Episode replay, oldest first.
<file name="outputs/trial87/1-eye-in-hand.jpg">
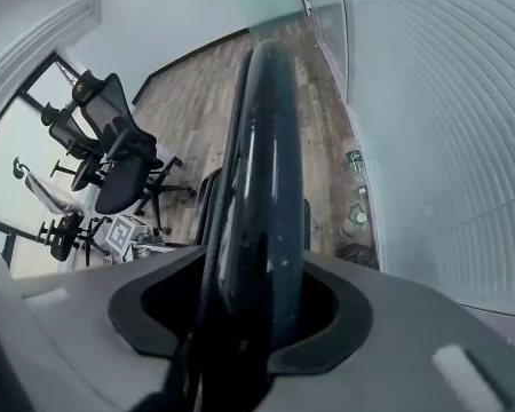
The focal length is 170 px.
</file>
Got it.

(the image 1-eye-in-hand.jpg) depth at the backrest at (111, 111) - 0.74 m
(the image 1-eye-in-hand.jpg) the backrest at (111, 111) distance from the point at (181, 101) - 1.14 m
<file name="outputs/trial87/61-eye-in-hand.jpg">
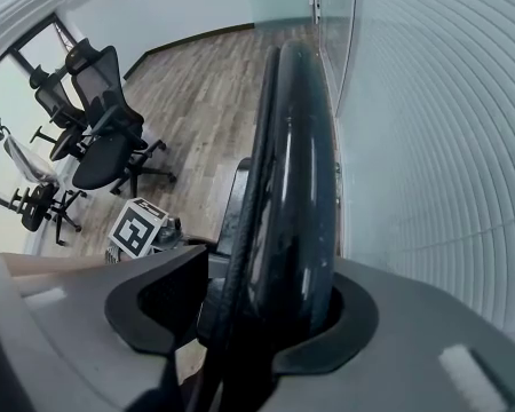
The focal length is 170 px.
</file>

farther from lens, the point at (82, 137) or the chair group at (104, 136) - The point at (82, 137)
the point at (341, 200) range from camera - 0.97 m
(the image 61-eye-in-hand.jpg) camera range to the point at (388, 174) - 0.49 m
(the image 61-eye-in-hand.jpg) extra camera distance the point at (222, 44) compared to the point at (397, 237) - 1.20 m
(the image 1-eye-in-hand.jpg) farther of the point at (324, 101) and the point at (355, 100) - The point at (324, 101)
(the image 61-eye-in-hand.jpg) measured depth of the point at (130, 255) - 0.22 m
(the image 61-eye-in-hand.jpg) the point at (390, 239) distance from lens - 0.48 m
